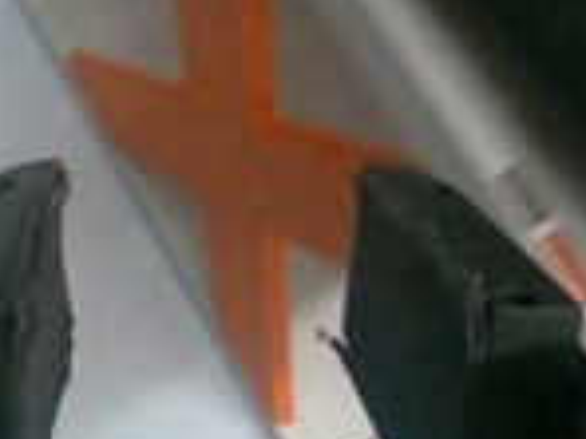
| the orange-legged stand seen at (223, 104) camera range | 8.4 inches |
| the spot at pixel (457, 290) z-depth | 3.3 inches |
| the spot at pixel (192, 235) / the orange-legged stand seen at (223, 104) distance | 3.7 inches |
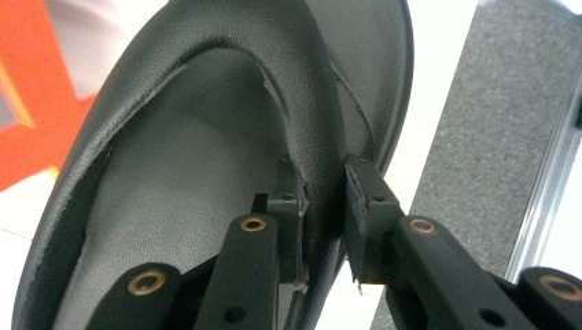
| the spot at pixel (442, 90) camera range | 12.2 inches |
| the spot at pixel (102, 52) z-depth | 10.3 inches |
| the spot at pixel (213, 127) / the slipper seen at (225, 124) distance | 0.2 inches |
